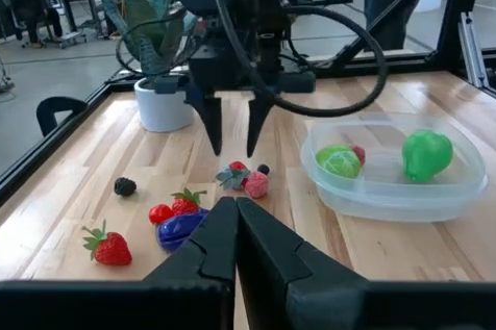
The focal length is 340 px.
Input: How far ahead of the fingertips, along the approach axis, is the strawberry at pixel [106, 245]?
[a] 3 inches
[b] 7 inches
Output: [b]
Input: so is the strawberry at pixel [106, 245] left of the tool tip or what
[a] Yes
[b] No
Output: [a]
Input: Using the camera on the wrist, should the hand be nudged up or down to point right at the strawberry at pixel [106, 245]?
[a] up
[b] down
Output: [b]
